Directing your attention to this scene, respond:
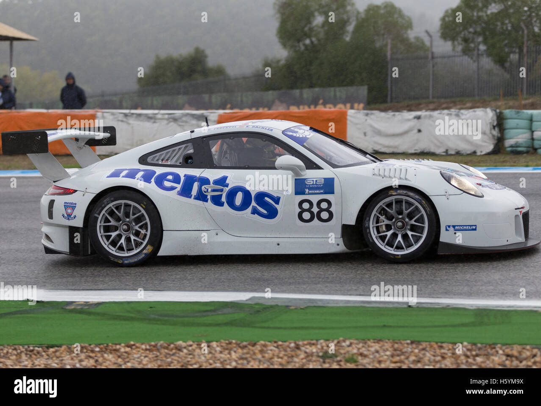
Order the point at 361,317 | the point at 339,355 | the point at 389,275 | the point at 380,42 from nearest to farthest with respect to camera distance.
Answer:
1. the point at 339,355
2. the point at 361,317
3. the point at 389,275
4. the point at 380,42

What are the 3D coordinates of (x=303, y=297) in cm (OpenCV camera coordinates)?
(25, 72, 519)

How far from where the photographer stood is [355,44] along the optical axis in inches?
1338

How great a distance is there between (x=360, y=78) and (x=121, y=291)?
2649cm

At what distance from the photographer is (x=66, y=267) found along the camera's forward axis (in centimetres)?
673

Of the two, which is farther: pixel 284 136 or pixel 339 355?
pixel 284 136

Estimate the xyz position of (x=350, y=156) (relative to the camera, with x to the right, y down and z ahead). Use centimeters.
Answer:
(78, -46, 657)

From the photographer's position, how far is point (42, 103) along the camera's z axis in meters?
41.6

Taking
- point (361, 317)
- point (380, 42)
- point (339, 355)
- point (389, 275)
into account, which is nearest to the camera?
point (339, 355)

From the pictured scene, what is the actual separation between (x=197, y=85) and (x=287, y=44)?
1094 cm

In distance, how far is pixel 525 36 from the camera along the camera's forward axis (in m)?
23.1

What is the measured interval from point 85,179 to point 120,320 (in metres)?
2.27

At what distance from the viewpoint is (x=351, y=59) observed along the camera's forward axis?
33.0 m

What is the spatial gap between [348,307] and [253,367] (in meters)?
1.32

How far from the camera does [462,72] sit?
84.6ft

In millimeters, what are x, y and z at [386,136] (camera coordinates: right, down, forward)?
(2662, -1516, 15539)

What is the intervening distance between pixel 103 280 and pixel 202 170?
53.8 inches

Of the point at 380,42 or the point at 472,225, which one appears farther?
the point at 380,42

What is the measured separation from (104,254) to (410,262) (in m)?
2.89

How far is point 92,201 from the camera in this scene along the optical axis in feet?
21.5

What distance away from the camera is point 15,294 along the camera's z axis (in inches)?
223

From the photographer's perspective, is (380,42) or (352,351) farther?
(380,42)

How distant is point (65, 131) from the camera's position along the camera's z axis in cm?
718
